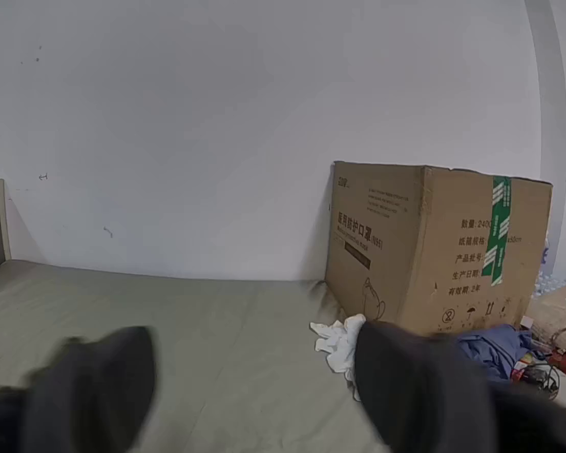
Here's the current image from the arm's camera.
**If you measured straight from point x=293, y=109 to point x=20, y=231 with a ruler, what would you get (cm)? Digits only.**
136.4

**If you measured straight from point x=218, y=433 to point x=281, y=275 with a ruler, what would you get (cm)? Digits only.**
79.8

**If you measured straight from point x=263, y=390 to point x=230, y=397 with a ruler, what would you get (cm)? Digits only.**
7.2

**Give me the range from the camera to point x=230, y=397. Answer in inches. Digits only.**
21.0

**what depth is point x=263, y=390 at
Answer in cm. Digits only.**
56.8

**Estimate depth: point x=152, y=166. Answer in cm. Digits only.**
103.5

